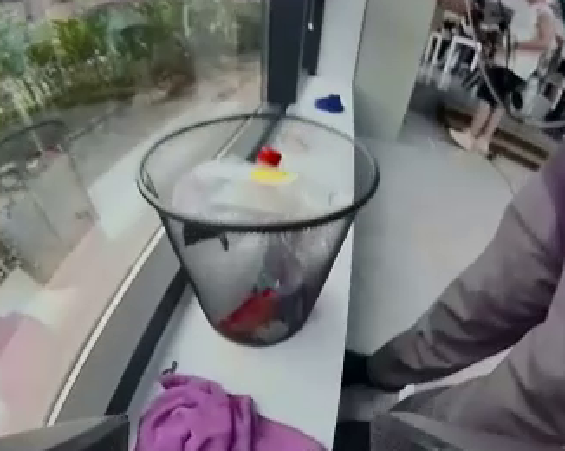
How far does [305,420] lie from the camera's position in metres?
0.267

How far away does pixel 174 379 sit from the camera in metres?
0.275

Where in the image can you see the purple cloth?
(207, 429)

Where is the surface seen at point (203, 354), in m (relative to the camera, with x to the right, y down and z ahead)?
(-0.108, 0.175, 0.317)

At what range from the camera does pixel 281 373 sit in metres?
0.312

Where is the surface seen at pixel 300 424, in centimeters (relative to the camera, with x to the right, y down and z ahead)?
(2.9, 24.2, 26.2)

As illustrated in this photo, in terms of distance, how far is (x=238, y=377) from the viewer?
0.300 m

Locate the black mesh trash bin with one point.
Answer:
(292, 297)

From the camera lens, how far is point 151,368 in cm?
29.1

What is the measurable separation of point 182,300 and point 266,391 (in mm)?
192

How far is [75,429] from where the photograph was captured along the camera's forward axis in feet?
0.133

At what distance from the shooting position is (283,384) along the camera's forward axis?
0.301 metres

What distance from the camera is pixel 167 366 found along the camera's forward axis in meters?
0.296
